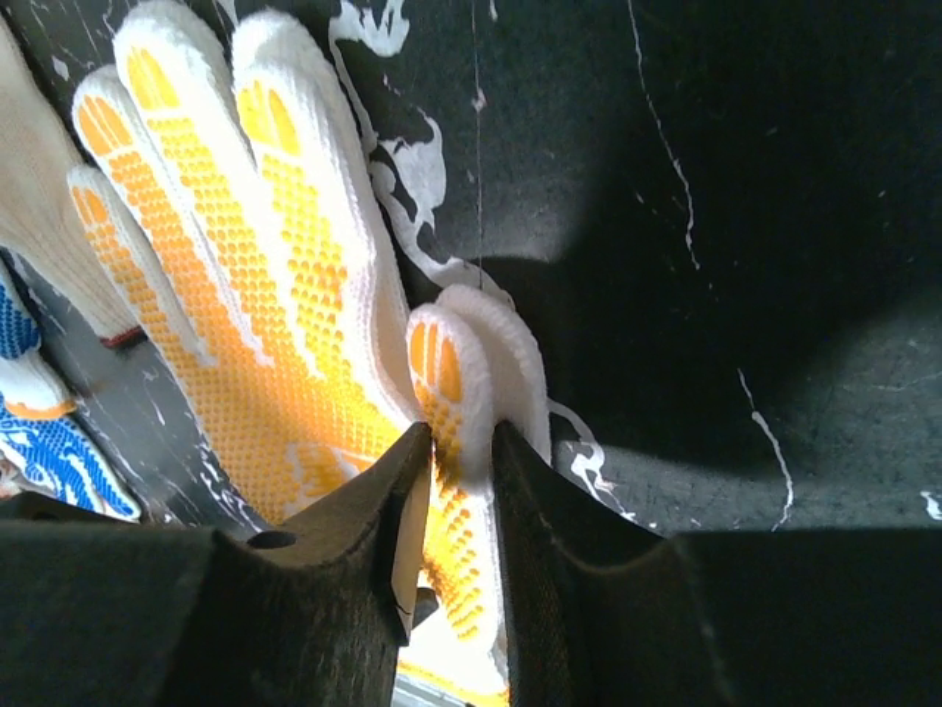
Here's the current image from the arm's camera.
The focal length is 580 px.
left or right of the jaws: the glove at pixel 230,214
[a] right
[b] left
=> [b]
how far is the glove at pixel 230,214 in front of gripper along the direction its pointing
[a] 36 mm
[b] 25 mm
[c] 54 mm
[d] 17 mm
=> [a]
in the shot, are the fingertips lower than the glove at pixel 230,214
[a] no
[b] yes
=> [b]
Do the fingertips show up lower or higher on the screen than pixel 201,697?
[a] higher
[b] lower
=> [a]
